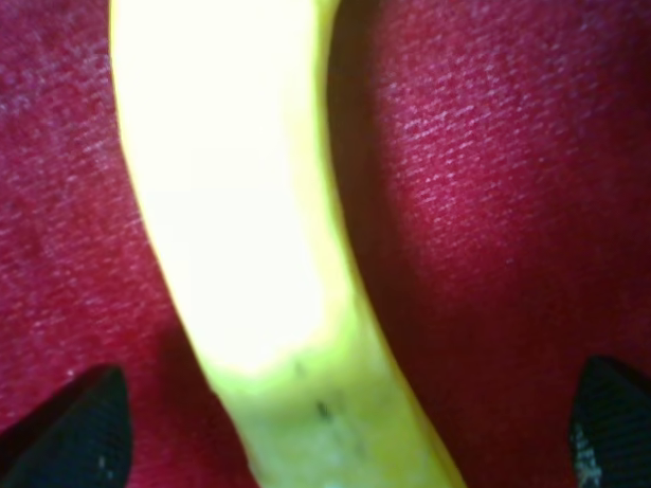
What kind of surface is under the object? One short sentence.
The object is on a red fabric surface.
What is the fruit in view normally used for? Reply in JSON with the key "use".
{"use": "eating"}
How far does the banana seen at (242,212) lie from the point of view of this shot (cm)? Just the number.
9.4
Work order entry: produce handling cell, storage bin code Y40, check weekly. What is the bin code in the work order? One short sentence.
The bin code is Y40.
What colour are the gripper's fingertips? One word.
Black
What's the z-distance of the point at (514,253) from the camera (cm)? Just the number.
13.4
